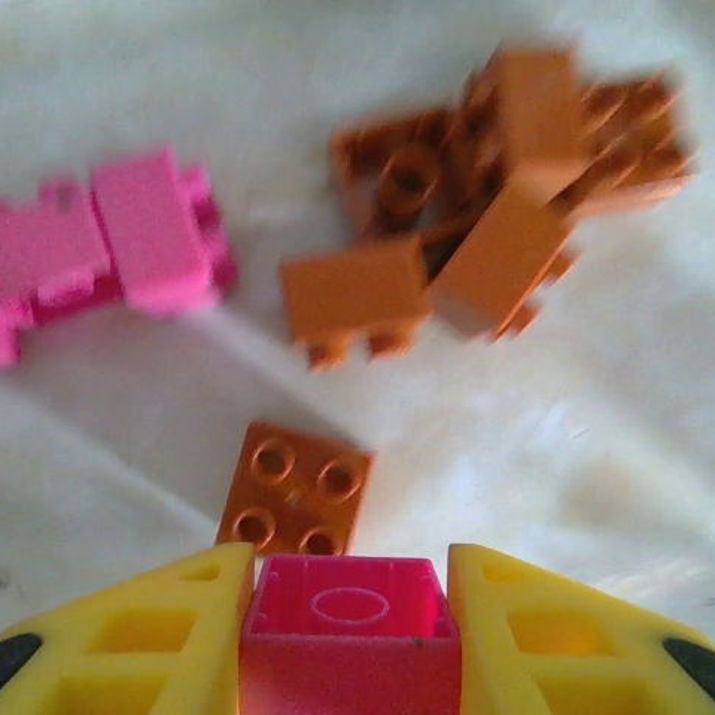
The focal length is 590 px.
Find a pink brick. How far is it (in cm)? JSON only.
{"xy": [161, 219], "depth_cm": 12.9}
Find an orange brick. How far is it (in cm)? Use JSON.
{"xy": [300, 483], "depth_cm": 14.0}
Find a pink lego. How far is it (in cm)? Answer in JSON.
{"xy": [346, 633], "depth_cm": 7.8}
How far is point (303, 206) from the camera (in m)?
0.164
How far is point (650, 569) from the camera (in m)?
0.164
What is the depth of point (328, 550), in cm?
13.7
